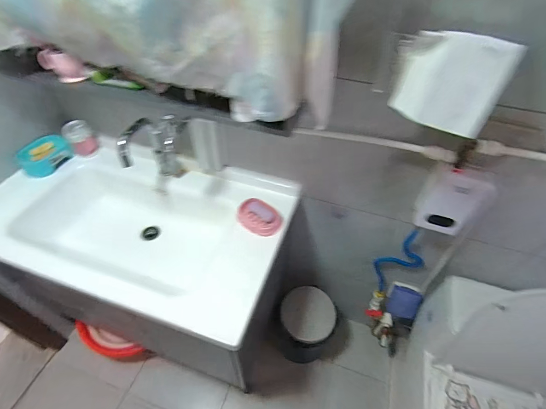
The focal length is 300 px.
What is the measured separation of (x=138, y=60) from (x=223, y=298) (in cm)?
75.9

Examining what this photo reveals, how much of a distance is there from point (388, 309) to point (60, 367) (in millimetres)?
1424

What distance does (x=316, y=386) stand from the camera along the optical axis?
127.5cm

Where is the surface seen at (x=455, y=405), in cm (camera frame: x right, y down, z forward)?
(53.6, 59.1, 87.0)

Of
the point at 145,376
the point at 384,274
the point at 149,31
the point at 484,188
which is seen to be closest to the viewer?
the point at 149,31

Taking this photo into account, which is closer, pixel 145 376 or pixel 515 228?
pixel 515 228

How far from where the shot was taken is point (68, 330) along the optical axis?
1.343m

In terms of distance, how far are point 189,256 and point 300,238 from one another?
416mm

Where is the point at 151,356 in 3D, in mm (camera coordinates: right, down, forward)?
(-526, 660, 1287)

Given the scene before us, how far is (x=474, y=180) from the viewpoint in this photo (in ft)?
2.196

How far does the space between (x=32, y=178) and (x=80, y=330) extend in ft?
2.363

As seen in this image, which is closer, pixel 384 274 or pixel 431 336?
pixel 431 336

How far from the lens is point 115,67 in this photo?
0.763 m

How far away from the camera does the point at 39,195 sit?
0.954 metres

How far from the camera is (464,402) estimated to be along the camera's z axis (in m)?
0.877

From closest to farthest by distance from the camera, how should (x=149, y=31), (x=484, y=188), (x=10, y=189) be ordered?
(x=149, y=31)
(x=484, y=188)
(x=10, y=189)

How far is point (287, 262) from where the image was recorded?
124.8 centimetres

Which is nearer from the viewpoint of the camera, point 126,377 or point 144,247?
point 144,247

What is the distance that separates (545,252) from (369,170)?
2.051 ft

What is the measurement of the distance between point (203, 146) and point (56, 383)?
1216 mm

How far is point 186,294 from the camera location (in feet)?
3.366

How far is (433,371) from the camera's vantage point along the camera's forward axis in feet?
3.093

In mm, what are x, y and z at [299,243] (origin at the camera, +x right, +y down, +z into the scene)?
(106, 155, 1169)
